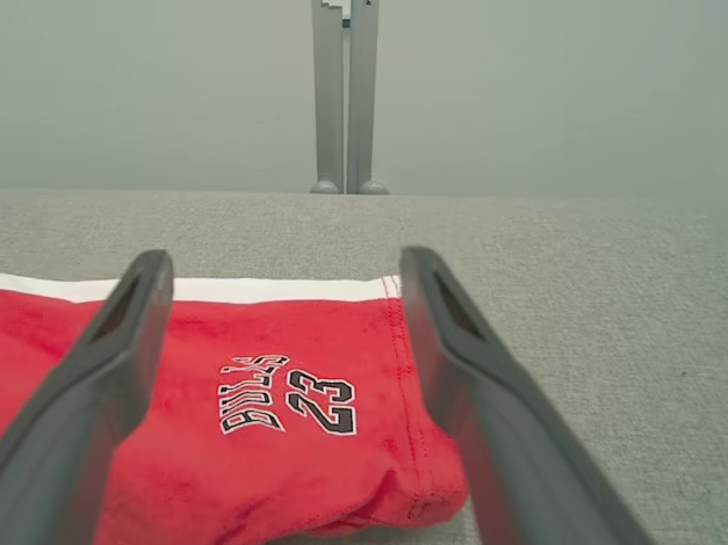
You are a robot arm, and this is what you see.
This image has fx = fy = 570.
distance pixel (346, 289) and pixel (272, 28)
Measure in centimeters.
47
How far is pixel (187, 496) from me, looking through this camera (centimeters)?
20
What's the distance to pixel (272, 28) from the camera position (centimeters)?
67
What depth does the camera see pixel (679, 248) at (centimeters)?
42
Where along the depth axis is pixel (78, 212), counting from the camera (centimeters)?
44
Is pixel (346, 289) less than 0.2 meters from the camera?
No.
